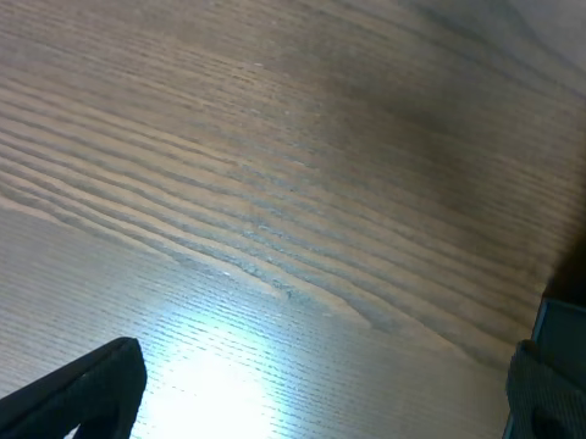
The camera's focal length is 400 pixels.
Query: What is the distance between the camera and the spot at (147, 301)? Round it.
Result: approximately 11 inches
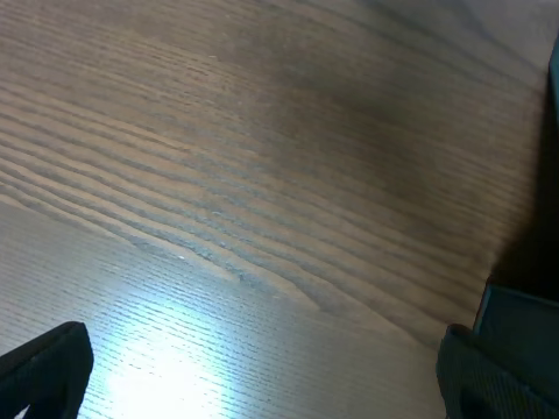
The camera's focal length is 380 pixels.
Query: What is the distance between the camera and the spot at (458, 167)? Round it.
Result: approximately 11 inches
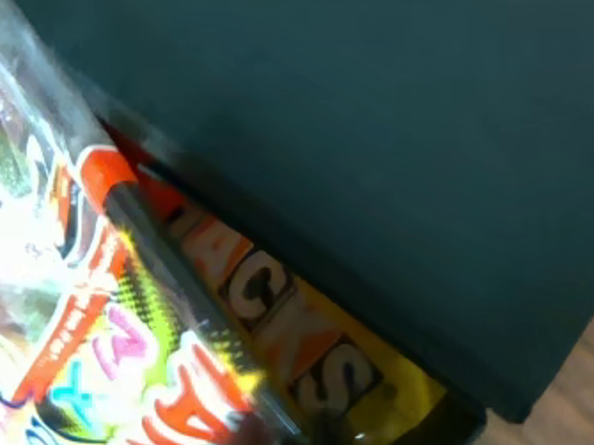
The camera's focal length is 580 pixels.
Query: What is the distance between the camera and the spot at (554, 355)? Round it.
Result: approximately 6 inches
